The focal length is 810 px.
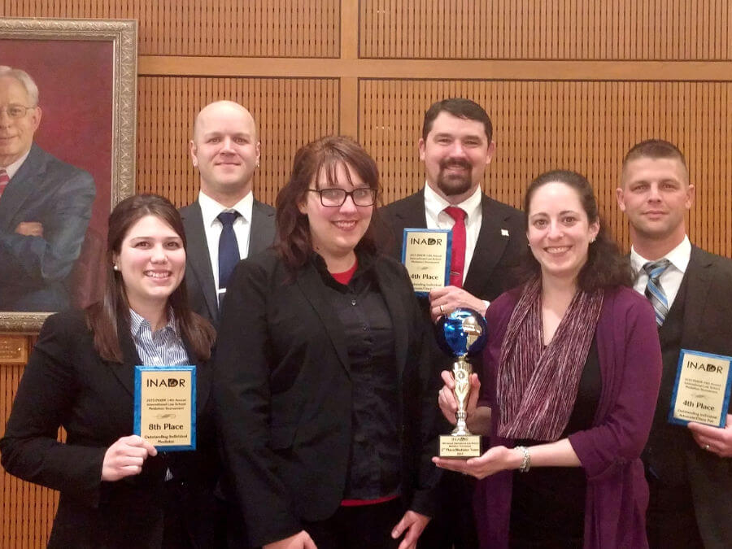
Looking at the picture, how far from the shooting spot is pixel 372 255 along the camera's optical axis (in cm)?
257

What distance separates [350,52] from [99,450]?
243 centimetres

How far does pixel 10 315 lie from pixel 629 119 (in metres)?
3.14

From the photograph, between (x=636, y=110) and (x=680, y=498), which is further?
(x=636, y=110)

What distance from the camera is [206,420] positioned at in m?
2.42

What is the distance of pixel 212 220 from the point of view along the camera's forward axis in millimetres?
3260

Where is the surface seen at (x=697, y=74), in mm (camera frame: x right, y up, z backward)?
(1638, 989, -4048)

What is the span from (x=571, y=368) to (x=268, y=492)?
0.94 metres

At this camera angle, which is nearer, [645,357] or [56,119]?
[645,357]

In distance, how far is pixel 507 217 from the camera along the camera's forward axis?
333 centimetres

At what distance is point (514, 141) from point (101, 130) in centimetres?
201

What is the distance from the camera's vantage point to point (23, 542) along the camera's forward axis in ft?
12.9

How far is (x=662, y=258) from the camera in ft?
9.87

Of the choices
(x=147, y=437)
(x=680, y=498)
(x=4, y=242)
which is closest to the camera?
(x=147, y=437)

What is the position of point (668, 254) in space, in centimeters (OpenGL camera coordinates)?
(111, 7, -300)

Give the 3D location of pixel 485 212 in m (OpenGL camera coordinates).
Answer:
(0.49, 0.25, -3.33)

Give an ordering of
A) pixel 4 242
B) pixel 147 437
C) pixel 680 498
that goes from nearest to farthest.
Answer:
1. pixel 147 437
2. pixel 680 498
3. pixel 4 242

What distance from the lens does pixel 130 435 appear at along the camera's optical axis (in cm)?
230

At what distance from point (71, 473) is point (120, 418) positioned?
195 millimetres

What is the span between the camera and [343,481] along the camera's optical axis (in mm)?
2255

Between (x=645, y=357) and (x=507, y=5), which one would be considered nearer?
(x=645, y=357)

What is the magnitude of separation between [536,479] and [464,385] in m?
0.35

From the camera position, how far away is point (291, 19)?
156 inches
